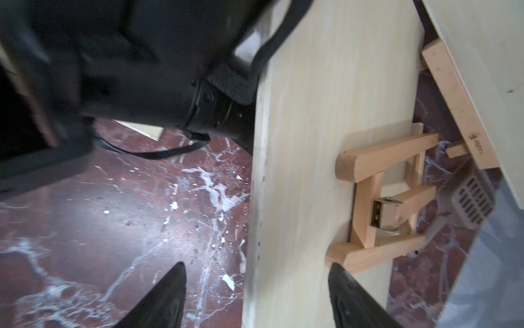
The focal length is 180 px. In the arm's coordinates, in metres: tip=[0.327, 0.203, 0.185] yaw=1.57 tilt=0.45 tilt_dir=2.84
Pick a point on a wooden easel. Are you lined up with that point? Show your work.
Wooden easel: pixel (363, 164)
Going straight down, the gripper lands at: (256, 269)
Offset right in the image ~ 0.081 m
Offset up in the image ~ 0.050 m
Image right, in the arm's axes = (cos(yaw), sin(yaw)) = (cos(1.57), sin(1.57)) = (0.001, 1.000)
Image up, in the arm's axes = (-sin(yaw), cos(yaw)) = (-1.000, 0.001)
Move = offset right * image right + offset up * image up = 0.081 * (0.001, 1.000) + 0.050 * (-1.000, 0.001) = (-0.050, 0.081) m
Target = tip + move = (0.327, 0.203) + (-0.050, 0.081) = (0.277, 0.284) m
Distance to move = sqrt((-0.050)**2 + 0.081**2) = 0.095 m
Lined up (within 0.02 m)? 0.095 >= 0.02, so no
